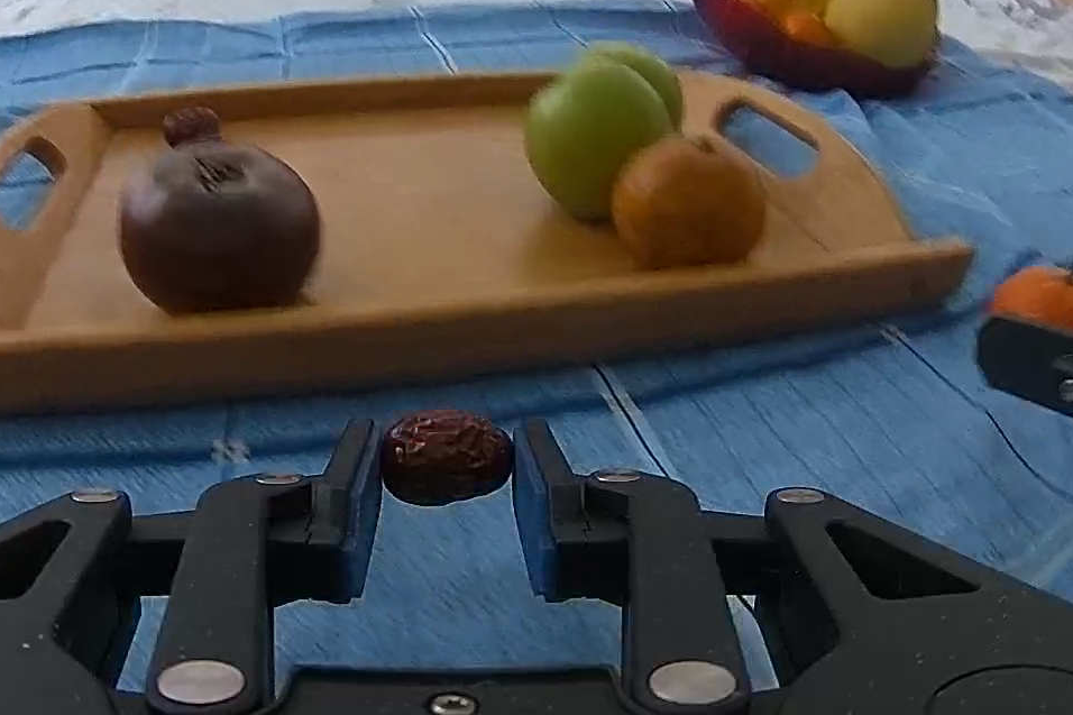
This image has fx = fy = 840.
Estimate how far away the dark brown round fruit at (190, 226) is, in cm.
25.6
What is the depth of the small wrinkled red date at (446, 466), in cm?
15.2
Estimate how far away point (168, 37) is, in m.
0.609
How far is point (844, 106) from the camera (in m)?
0.472
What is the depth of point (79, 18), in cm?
82.3
